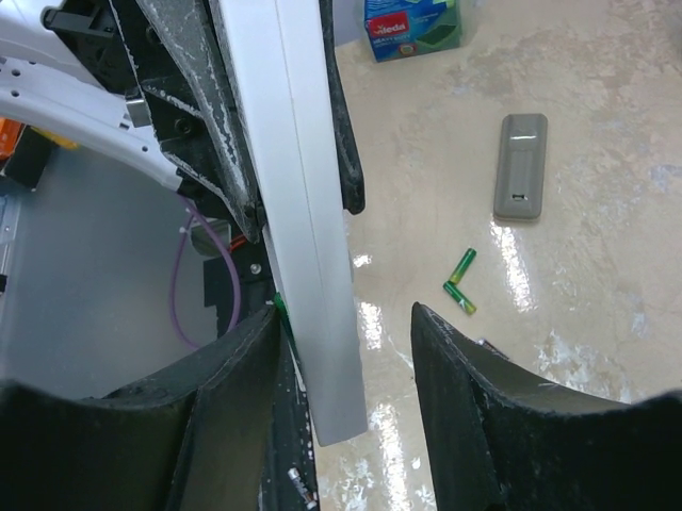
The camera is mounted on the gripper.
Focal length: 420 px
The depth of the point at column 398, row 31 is 54.3 centimetres.
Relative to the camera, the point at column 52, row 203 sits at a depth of 71.1 centimetres.
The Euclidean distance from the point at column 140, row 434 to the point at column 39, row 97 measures 43.9 centimetres.
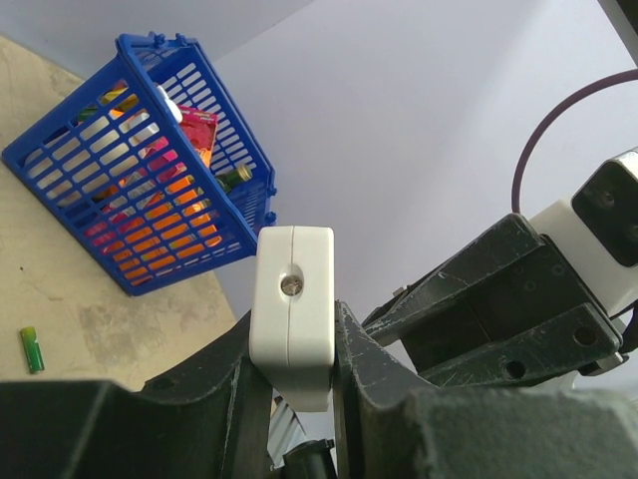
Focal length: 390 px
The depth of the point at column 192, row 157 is 41.5 centimetres.
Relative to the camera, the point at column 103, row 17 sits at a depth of 62.7 centimetres.
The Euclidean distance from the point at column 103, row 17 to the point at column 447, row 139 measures 65.0 centimetres.
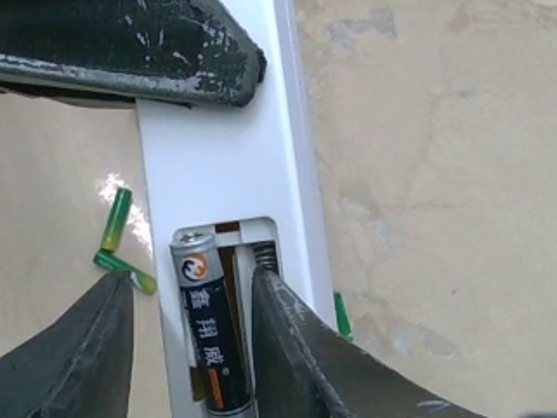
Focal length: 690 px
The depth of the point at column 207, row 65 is 13.8 centimetres.
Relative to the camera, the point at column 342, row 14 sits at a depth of 52.9 centimetres.
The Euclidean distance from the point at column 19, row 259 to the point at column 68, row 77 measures 30.6 centimetres.
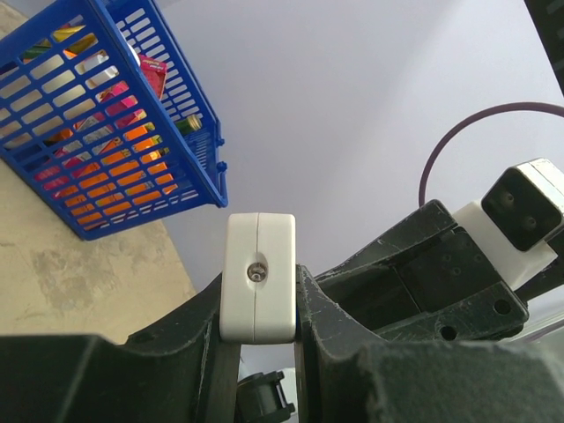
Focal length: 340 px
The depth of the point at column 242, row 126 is 78.4 centimetres.
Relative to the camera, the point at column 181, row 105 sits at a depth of 72.6 centimetres.
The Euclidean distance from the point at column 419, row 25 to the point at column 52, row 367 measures 90.3 centimetres.
